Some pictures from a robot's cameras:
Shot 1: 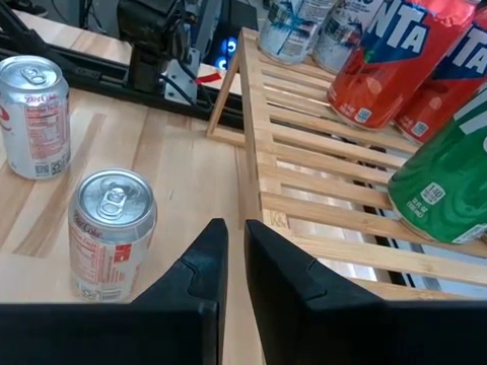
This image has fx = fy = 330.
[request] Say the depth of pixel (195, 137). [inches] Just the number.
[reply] 19.5
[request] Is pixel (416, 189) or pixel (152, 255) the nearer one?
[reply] pixel (416, 189)
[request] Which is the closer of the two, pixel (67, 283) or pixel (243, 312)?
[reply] pixel (67, 283)
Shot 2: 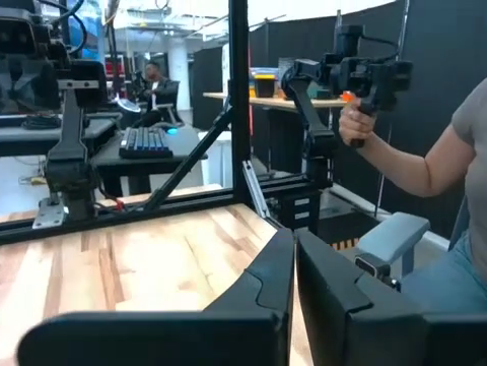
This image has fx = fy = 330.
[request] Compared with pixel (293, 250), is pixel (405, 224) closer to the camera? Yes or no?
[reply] No.
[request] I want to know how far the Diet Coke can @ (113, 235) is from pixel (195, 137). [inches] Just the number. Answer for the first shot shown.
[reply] 11.7
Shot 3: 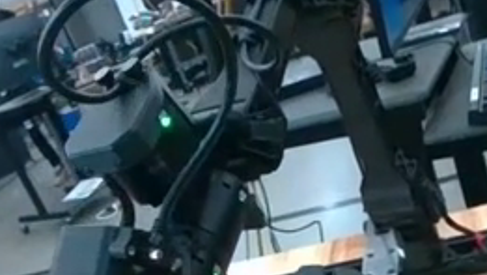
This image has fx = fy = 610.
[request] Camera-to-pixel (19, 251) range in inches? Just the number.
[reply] 159.9
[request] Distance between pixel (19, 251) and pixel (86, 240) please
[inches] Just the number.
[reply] 159.4
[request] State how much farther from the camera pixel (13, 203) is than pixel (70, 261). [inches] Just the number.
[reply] 189.8
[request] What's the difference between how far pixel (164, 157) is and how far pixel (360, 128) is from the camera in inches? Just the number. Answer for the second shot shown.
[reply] 20.4
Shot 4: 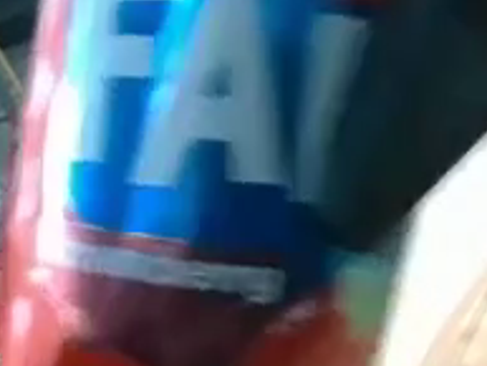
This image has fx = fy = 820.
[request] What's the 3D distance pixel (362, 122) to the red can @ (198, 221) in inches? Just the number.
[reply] 1.0
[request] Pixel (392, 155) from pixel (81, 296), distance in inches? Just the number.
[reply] 1.8
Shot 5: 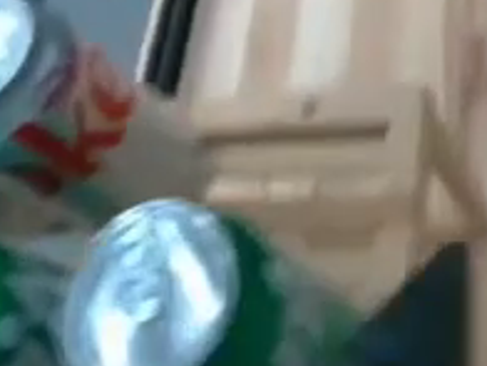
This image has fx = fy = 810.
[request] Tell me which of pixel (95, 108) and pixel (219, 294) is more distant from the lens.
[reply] pixel (95, 108)
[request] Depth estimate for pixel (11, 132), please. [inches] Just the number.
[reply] 12.1
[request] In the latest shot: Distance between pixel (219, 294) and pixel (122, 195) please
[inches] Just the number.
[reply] 5.3
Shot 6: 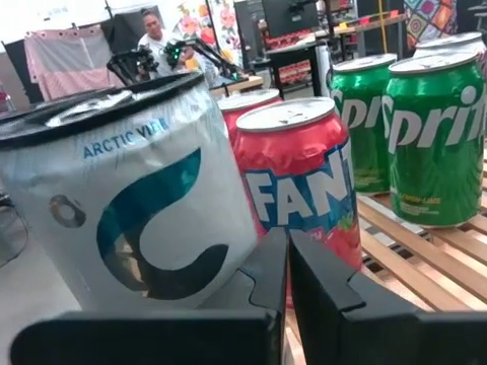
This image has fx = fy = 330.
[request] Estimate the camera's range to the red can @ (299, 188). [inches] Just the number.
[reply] 6.3
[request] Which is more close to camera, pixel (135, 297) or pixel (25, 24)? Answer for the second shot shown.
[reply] pixel (25, 24)
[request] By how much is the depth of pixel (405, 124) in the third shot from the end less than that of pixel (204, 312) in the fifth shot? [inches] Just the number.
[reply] 4.9
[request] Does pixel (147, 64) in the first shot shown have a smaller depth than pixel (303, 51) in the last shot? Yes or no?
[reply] Yes.
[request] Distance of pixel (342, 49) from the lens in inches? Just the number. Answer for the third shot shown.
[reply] 25.0
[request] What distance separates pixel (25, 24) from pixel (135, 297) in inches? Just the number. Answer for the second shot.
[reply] 14.6
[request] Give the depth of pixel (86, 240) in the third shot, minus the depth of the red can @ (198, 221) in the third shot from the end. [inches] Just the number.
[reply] 8.9
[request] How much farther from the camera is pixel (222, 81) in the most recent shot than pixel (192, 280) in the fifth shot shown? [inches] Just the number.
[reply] 104.6
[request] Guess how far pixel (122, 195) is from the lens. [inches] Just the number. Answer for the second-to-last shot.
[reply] 13.9
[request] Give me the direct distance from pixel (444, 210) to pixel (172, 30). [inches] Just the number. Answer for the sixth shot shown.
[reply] 160.3
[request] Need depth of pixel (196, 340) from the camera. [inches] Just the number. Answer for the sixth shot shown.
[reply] 1.4
